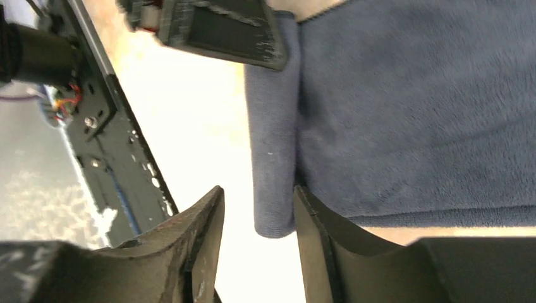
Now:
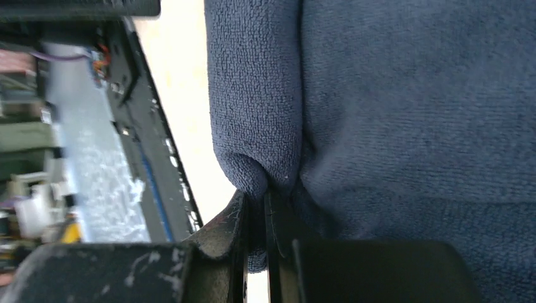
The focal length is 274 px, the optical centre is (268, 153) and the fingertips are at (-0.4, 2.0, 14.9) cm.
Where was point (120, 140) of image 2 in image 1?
[83, 174]
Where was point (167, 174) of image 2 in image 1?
[146, 196]
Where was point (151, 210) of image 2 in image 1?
[123, 236]
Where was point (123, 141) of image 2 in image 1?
[88, 174]
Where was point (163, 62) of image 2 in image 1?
[139, 99]
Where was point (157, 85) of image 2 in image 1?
[138, 118]
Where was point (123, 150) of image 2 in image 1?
[87, 183]
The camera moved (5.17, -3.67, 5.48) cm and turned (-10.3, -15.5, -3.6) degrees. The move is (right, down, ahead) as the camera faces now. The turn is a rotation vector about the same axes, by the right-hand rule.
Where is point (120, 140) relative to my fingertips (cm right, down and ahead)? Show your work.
Same point in image 1: (83, 174)
Lens distortion: small
With the camera's turn undone = (83, 174) rotated by (10.3, 15.5, 3.6) degrees = (176, 117)
Disparity in x = 176 - 120 = 56 px
Pixels from centre = 176 - 268 = -92 px
Depth = (focal length × move right - pixels from centre × move ahead) / disparity = (274 × 5.17 - (-92) × 5.48) / 56 = (1416.58 - (-504.16)) / 56 = 1920.74 / 56 = 34.3 cm
Right of the camera ≈ -18.7 cm
Down from the camera ≈ -1.6 cm
From the fingertips = (right, down, depth) - fingertips = (-18.7, -1.6, 34.3) - (-0.4, 2.0, 14.9) = (-18.3, -3.6, 19.4) cm
Between the fingers? no
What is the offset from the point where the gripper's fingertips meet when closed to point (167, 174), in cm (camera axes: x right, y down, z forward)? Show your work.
Same point in image 1: (146, 196)
Lens distortion: small
With the camera's turn undone = (146, 196) rotated by (10.3, 15.5, 3.6) degrees = (227, 140)
Disparity in x = 227 - 167 = 60 px
Pixels from centre = 227 - 268 = -41 px
Depth = (focal length × move right - pixels from centre × move ahead) / disparity = (274 × 5.17 - (-41) × 5.48) / 60 = (1416.58 - (-224.68)) / 60 = 1641.26 / 60 = 27.4 cm
Right of the camera = (x - centre x) × depth / focal length = (167 - 268) × 27.4 / 274 = -10.1 cm
Down from the camera = (y - centre y) × depth / focal length = (174 - 153) × 27.4 / 274 = 2.1 cm
From the fingertips = (right, down, depth) - fingertips = (-10.1, 2.1, 27.4) - (-0.4, 2.0, 14.9) = (-9.7, 0.1, 12.5) cm
Between the fingers? no
